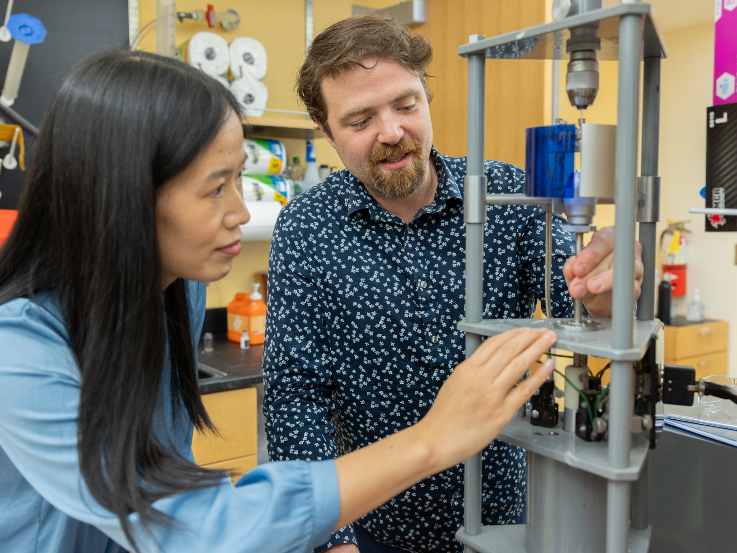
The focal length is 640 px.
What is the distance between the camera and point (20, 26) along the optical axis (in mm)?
1883

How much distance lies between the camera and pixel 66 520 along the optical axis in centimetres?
79

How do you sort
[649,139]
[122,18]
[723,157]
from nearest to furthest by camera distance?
1. [723,157]
2. [649,139]
3. [122,18]

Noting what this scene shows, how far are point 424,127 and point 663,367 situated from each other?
0.59 m

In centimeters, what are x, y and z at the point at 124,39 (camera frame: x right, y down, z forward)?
(-85, -82, 225)

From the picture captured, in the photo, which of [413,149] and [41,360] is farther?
[413,149]

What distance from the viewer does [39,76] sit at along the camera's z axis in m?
2.13

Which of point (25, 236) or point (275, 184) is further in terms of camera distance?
point (275, 184)

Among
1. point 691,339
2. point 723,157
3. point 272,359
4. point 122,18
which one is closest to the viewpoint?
point 723,157

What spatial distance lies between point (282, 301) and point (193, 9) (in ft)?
5.58

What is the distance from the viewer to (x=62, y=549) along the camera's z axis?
800 mm

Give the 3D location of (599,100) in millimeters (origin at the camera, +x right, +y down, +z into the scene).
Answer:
(1288, -981, 3590)

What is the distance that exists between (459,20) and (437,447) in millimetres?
2183

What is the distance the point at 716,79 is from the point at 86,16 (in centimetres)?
213

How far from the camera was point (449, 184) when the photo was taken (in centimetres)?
119

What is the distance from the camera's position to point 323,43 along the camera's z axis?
1193mm

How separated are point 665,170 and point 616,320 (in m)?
3.95

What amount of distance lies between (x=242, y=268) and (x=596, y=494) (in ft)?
6.80

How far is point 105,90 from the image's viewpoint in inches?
28.2

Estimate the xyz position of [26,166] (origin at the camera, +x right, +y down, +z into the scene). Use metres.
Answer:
(-1.08, -0.35, 2.04)

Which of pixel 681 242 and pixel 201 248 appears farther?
pixel 681 242

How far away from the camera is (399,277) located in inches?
45.9

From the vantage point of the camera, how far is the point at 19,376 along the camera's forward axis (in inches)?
26.3
